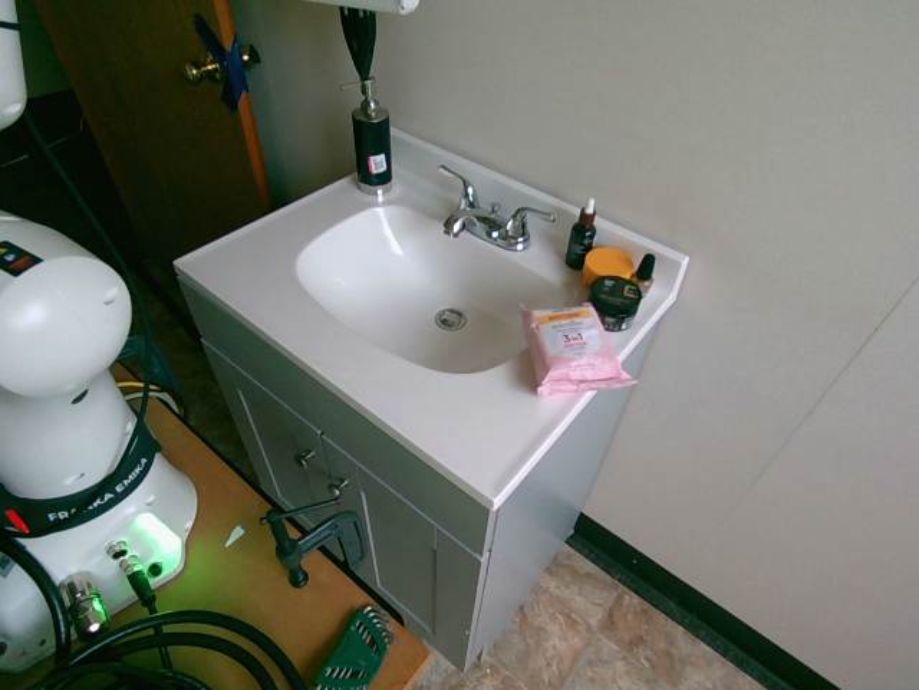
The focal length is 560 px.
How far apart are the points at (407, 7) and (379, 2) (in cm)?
4.3
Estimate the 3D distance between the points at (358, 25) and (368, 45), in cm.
3.0
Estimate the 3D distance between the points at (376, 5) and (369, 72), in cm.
11.0
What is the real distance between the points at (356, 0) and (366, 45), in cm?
6.1
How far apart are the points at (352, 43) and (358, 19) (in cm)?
3.7
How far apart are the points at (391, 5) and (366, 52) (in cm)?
9.5
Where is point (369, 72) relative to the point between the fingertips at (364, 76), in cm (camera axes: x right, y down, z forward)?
1.0, -0.5, -0.3
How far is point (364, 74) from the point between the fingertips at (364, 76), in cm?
1.4
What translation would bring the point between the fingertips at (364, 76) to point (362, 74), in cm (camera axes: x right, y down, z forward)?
0.0, 0.3, -1.5
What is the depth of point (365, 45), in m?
0.84
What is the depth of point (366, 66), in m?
0.87
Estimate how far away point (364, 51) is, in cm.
84.4
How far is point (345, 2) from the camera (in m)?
0.81
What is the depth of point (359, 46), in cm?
84.3
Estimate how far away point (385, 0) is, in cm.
77.3
